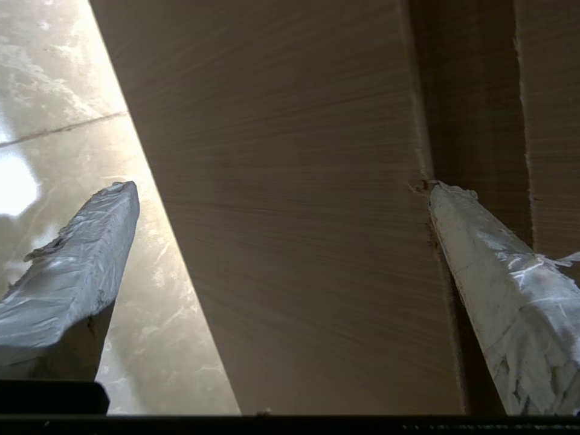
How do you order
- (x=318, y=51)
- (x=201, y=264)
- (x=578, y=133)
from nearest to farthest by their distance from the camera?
1. (x=578, y=133)
2. (x=318, y=51)
3. (x=201, y=264)

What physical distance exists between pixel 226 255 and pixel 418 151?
0.187 meters

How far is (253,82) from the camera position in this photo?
0.660ft

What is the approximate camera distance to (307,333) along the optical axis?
0.260 m

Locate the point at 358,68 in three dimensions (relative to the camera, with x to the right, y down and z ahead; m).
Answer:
(0.026, -0.058, 0.154)

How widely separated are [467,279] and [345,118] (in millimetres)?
92

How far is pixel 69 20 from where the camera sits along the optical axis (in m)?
0.476

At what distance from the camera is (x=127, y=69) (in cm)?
30.0

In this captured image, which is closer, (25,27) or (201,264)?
(201,264)

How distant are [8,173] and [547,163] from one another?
52.7cm

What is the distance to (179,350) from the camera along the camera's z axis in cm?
59.9

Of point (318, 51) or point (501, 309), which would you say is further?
point (318, 51)

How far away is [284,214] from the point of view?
8.95 inches

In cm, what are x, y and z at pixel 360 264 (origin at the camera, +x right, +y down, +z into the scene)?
(3.5, 2.3, 19.8)

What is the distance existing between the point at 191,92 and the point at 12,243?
1.174 ft

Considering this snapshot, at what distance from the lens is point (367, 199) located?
0.179 metres

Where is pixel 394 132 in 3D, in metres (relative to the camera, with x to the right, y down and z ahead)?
(0.040, -0.033, 0.154)

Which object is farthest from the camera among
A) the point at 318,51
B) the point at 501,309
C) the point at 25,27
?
the point at 25,27

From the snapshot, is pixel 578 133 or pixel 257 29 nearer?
pixel 578 133

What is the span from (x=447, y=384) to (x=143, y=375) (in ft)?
1.638

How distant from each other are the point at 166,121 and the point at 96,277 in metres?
0.223

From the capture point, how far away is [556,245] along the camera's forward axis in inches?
5.15

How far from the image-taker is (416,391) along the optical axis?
0.207 metres
